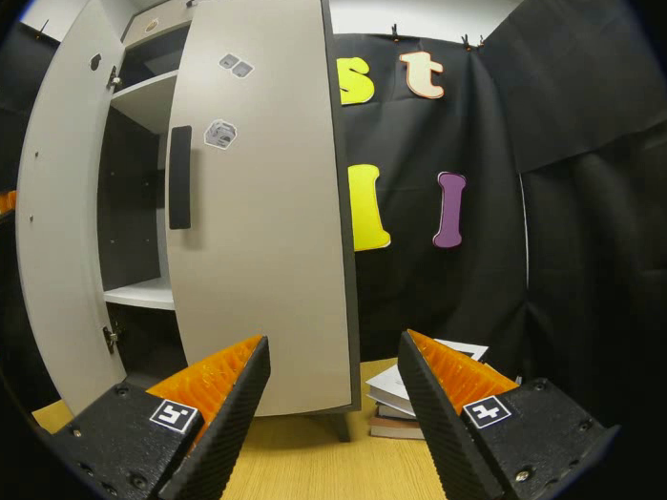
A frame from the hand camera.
Q1. closer one? the point at x=566, y=238 / the point at x=89, y=215
A1. the point at x=89, y=215

Q2. How much further away from here is the point at x=313, y=441 than the point at x=293, y=297?
A2. roughly 78 millimetres

Q3. Tell me the distance from the viewpoint to the grey cabinet near x=148, y=100.
A3. roughly 431 millimetres

Q4. distance from the grey cabinet near x=148, y=100 to the point at x=566, y=238?
A4. roughly 1227 millimetres

Q5. The point at x=299, y=182 and the point at x=441, y=260: which of them is farther from the lens?
A5. the point at x=441, y=260

